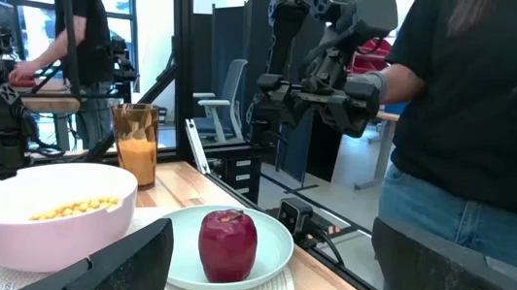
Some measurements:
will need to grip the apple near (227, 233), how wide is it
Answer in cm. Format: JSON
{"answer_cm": 6.2}

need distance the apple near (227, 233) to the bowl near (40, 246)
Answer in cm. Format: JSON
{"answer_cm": 18.8}

